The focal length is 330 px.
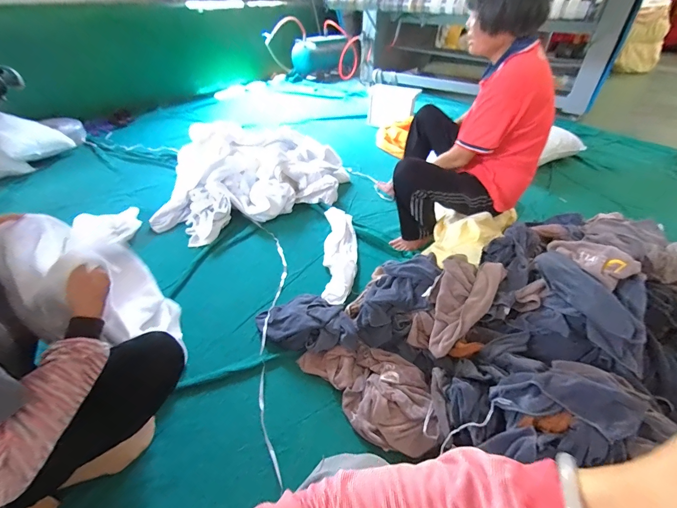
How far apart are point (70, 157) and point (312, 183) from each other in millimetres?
1579

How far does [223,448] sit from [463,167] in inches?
43.75

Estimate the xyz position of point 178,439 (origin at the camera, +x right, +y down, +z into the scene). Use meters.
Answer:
(-0.381, 0.441, 0.795)

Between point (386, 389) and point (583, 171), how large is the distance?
193.4cm

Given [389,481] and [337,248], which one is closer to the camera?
[389,481]

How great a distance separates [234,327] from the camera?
1056mm

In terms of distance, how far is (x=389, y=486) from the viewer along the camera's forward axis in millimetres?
245

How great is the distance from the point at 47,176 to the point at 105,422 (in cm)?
203.8

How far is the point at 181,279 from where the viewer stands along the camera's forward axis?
122.9 centimetres

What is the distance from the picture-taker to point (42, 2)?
1.86m

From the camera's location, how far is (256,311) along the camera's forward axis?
3.623 feet

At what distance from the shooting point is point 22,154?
5.964ft

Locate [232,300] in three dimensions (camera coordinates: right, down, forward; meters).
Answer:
(-0.371, 0.163, 1.164)

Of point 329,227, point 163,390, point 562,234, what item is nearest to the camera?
point 163,390

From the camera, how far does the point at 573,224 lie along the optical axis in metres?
1.16

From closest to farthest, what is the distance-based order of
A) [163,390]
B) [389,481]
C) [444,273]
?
[389,481] → [163,390] → [444,273]

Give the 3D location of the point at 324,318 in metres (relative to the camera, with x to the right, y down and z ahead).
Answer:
(-0.042, 0.193, 1.000)

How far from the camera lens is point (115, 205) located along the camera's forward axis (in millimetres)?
1643

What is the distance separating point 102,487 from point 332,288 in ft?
2.52

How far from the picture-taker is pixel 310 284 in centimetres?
121.7

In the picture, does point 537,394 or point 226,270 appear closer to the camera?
point 537,394

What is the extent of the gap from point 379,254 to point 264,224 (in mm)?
542

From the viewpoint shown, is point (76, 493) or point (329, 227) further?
point (329, 227)
